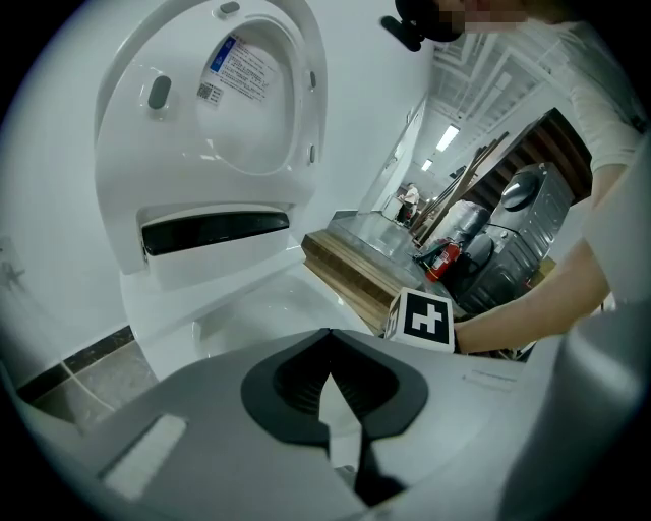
* **estimated depth of the red fire extinguisher:** 1.259 m
